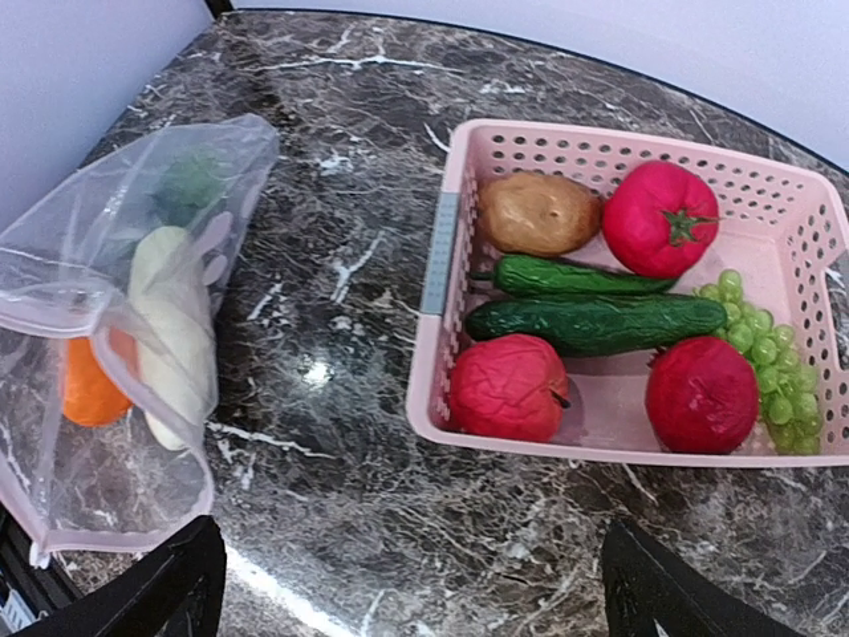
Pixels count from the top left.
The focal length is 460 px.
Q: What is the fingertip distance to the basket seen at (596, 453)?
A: approximately 135mm
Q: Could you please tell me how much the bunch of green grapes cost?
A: I'm sorry, but the price of the grapes can't be told from this photo.
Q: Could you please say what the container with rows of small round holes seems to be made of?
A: Pink plastic
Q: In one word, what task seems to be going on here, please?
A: Sorting
